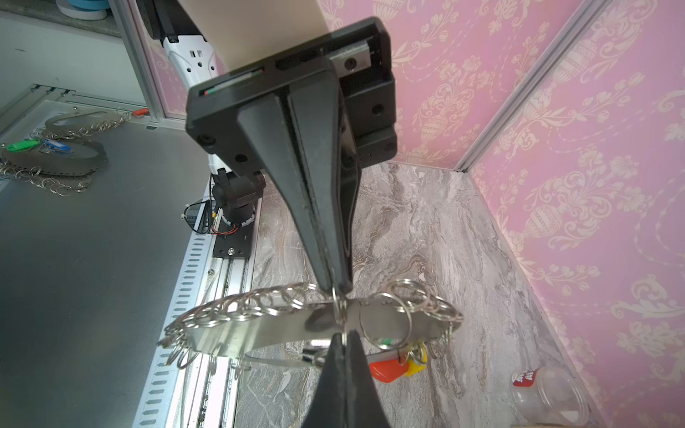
Quick one: depth of the spot at pixel (620, 94)? Reply in plain English.

The spot at pixel (620, 94) is at a depth of 53 centimeters.

Estimate the camera's range to the spot at pixel (598, 89). Reply in plain English.

In this image, the depth of the spot at pixel (598, 89) is roughly 57 centimeters.

If I'm looking through this camera, how far away is the spot at pixel (479, 236)? Reply in plain English.

The spot at pixel (479, 236) sits 72 centimeters from the camera.

Depth reading at the spot at pixel (191, 271)? Reply in plain English.

The distance between the lens and the spot at pixel (191, 271) is 46 centimeters.

what depth is the spot at pixel (472, 353) at
Reply in plain English.

The spot at pixel (472, 353) is at a depth of 51 centimeters.

Which is the more distant of the spot at pixel (318, 103) and the spot at pixel (623, 193)? Reply in plain English.

In terms of distance to the camera, between the spot at pixel (318, 103) and the spot at pixel (623, 193) the larger belongs to the spot at pixel (623, 193).

What's the 3D distance the spot at pixel (620, 94) to the spot at pixel (472, 353)? Reply in plain English.

Taking depth into account, the spot at pixel (620, 94) and the spot at pixel (472, 353) are 62 centimeters apart.

Estimate the real-world distance between the spot at pixel (318, 103) and the spot at pixel (479, 236). Reply in plain English.

The spot at pixel (479, 236) lies at a distance from the spot at pixel (318, 103) of about 76 centimeters.

